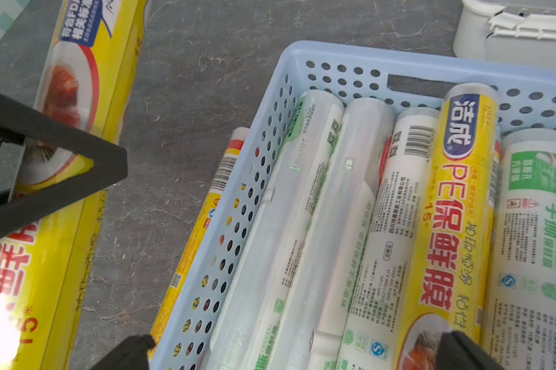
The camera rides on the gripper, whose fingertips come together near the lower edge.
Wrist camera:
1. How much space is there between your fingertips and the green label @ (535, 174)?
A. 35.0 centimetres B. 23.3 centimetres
B.
